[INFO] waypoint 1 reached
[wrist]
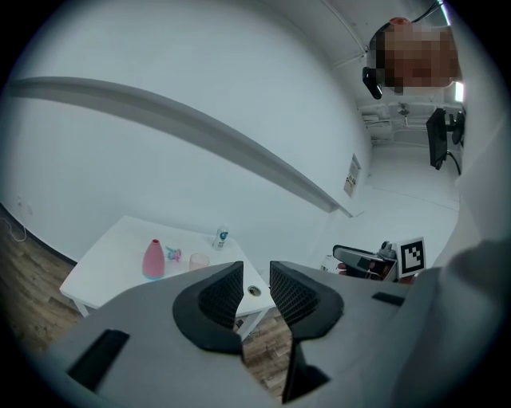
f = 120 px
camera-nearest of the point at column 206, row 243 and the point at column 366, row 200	The point at column 206, row 243
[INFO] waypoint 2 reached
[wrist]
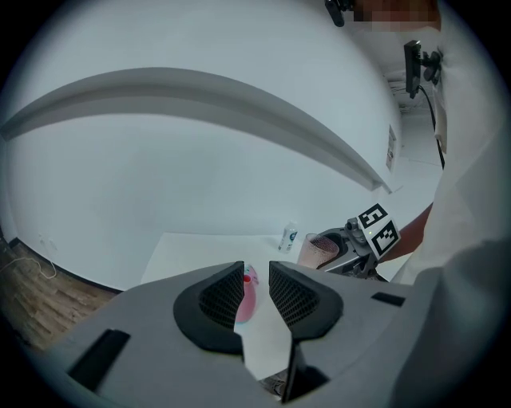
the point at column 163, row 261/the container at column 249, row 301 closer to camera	The container at column 249, row 301
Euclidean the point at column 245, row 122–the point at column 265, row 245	695 millimetres
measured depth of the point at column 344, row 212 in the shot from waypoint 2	1110 millimetres
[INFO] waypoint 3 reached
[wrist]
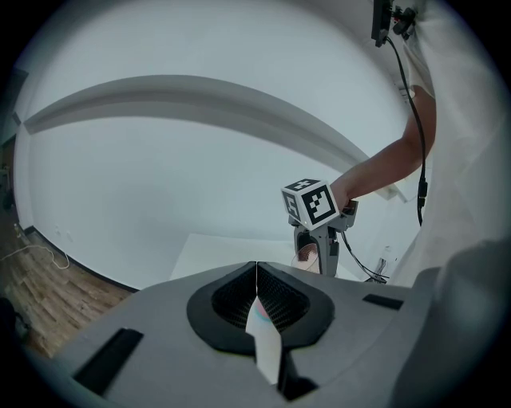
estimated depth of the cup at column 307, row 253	264 millimetres
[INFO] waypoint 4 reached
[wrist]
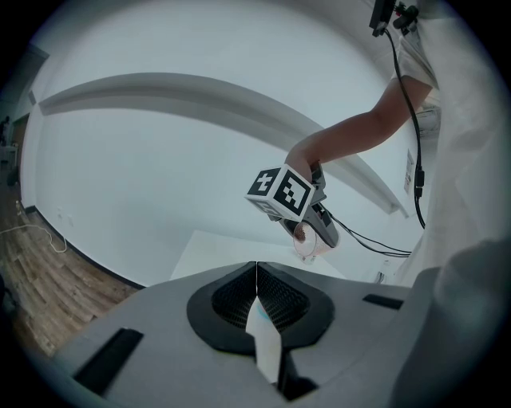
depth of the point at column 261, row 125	636 millimetres
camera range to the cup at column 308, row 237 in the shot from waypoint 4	246 millimetres
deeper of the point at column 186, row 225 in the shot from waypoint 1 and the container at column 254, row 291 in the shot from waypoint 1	The point at column 186, row 225 in the shot from waypoint 1
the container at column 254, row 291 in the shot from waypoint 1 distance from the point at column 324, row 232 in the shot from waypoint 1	1619 millimetres
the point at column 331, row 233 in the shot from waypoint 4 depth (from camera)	203 millimetres
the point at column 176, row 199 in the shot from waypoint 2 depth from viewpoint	572 millimetres
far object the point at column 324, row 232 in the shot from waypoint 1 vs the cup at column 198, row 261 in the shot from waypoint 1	The point at column 324, row 232 in the shot from waypoint 1
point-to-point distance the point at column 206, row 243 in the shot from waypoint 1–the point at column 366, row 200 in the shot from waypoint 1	2636 millimetres
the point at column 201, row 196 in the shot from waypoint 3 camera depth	625 millimetres
